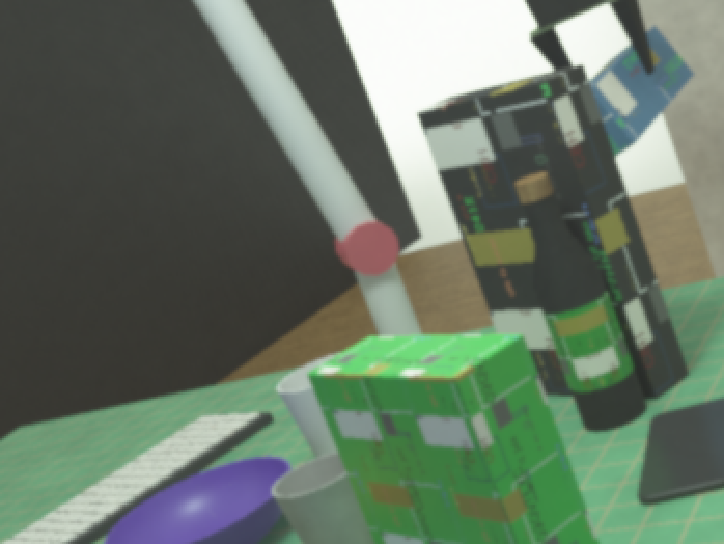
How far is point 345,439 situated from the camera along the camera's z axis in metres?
0.92

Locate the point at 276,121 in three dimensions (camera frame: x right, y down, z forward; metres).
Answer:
(-0.089, -0.159, 1.392)

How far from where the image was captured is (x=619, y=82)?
4.672 feet

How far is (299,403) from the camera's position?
125.5cm

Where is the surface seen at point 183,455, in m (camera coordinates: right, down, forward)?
(-0.201, 0.207, 1.509)

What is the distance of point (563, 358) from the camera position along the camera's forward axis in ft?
3.77

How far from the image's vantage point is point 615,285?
115.4cm

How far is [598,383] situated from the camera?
3.733 ft

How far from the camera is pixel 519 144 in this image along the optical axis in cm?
117.3

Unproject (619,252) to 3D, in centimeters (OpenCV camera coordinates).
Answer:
(22.9, -1.7, 115.5)

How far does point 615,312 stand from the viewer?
116.9 cm

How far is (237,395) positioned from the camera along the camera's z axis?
1.74 meters
